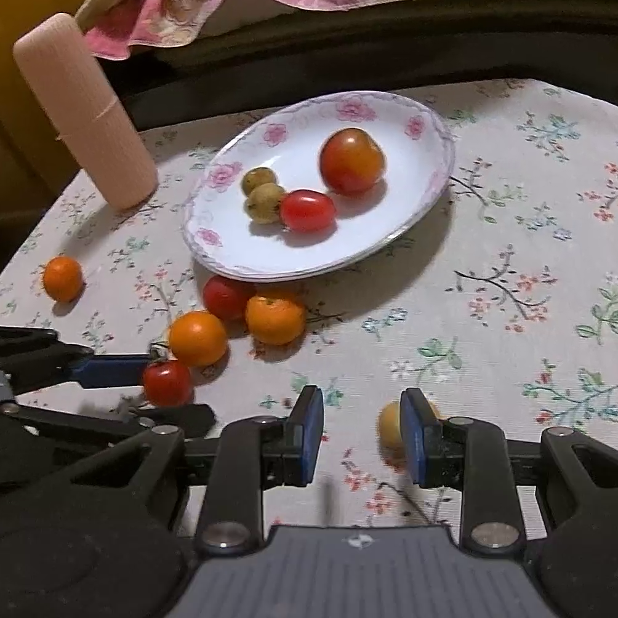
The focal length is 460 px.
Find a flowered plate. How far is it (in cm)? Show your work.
Position in the image: (415, 141)
Edge pixels: (187, 242), (447, 129)
Size in pixels = √((447 - 187)² + (242 - 129)²) = 283 px
True size ≈ 17.7 cm
Depth = focal length × true size / size in pixels = 460 × 17.7 / 283 = 28.8 cm
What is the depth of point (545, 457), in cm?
8.4
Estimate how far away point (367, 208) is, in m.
0.29
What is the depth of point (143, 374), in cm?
22.8
